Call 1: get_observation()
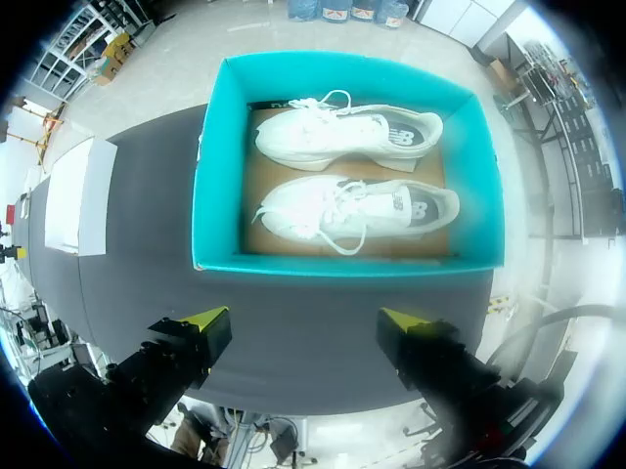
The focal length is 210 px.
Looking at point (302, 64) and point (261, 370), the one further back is point (261, 370).
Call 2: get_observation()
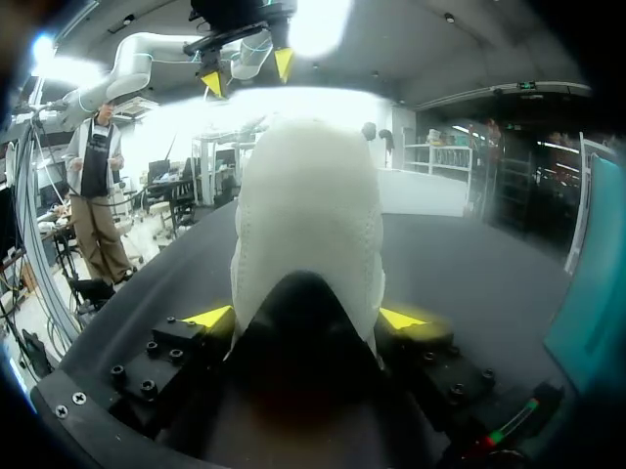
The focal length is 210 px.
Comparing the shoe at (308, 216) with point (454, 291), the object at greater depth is point (454, 291).
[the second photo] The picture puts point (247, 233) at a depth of 3.0 inches.
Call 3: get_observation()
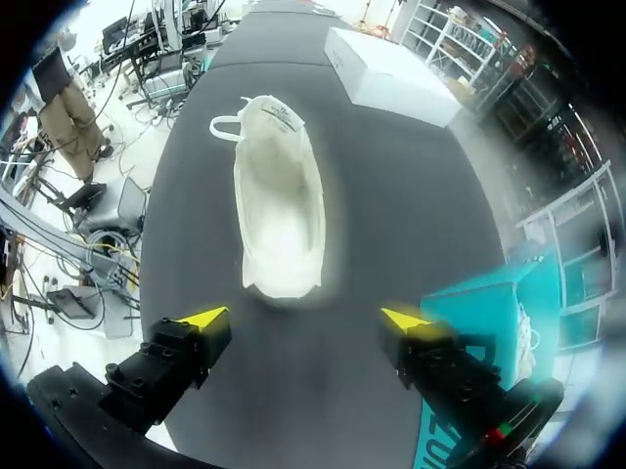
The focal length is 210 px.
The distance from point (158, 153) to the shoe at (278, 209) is 57.4 inches.
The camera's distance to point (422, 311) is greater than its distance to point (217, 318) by 6.4 inches.
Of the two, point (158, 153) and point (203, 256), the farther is point (158, 153).
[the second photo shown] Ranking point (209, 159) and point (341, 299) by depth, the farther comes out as point (209, 159).
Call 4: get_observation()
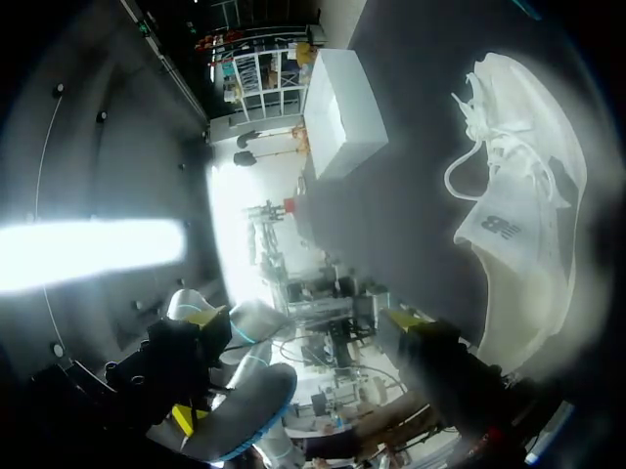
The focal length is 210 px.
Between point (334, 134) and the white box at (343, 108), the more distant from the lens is point (334, 134).
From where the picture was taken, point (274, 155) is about 181.9 inches away.
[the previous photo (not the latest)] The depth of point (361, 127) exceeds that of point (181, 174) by 3.3 inches.
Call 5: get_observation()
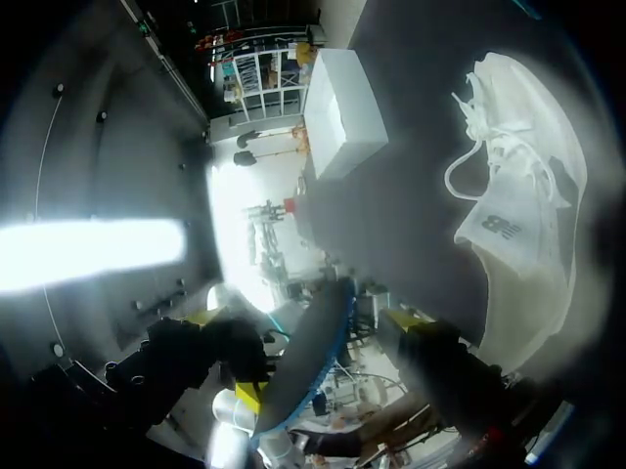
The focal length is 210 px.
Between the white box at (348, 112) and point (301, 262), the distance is 161.2 inches.
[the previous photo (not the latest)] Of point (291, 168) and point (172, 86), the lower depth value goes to point (172, 86).
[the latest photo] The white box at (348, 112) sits 14.4 inches from the camera.
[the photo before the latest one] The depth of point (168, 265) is 118.9 inches.
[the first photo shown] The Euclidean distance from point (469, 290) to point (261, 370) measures 19.3 inches.
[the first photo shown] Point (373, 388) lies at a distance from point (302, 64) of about 24.3 inches.
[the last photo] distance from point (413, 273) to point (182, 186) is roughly 176.4 inches
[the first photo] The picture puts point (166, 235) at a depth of 13.6 inches.
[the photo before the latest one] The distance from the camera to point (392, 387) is 69.6 inches.
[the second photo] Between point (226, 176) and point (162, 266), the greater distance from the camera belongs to point (226, 176).
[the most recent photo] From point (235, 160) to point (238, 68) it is 90.2 inches.
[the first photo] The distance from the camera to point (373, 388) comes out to 13.9 inches.
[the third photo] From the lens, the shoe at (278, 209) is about 9.0 inches away.
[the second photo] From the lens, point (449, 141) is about 122.3 inches away.
